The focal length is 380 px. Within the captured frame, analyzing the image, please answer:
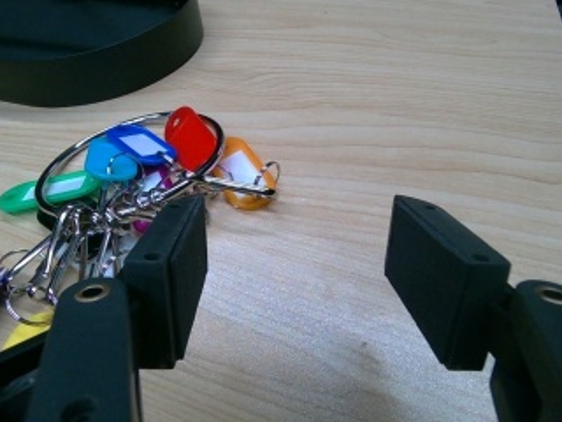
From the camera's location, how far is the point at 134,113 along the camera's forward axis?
0.213 metres

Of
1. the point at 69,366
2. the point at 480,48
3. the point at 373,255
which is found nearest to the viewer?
the point at 69,366

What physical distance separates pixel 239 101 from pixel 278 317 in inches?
5.20

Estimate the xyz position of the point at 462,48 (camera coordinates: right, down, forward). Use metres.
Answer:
(0.114, -0.102, 0.243)

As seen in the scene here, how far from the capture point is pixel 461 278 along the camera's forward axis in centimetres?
7.2

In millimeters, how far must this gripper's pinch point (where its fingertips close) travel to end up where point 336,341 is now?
40

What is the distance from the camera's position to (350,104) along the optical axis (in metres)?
0.209

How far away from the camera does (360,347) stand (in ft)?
0.405

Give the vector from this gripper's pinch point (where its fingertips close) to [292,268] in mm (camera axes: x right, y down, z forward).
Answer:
(0, 15, 31)

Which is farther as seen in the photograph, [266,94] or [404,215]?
[266,94]

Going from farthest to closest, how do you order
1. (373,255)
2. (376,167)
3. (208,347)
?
(376,167) → (373,255) → (208,347)

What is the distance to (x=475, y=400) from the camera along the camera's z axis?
112mm

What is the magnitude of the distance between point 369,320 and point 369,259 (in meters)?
0.025

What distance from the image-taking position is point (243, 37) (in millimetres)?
267

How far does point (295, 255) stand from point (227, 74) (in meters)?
0.140

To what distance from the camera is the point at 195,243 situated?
0.089 m

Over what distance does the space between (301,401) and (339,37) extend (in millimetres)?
229

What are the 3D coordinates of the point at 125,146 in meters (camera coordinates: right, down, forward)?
(-0.073, -0.030, 0.177)

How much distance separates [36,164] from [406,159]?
7.20 inches

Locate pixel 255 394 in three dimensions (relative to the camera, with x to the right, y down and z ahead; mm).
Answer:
(-8, 56, 115)

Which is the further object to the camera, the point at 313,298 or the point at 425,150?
the point at 425,150

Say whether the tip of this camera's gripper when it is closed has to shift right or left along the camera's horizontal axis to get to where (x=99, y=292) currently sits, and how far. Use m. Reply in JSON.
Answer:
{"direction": "left", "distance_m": 0.037}

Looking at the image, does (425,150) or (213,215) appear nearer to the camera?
(213,215)

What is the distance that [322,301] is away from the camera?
0.134 metres

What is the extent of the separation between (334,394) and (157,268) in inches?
2.94

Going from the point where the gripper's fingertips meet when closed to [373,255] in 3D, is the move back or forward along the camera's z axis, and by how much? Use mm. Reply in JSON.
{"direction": "forward", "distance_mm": 33}

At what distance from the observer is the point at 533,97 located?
20.6cm
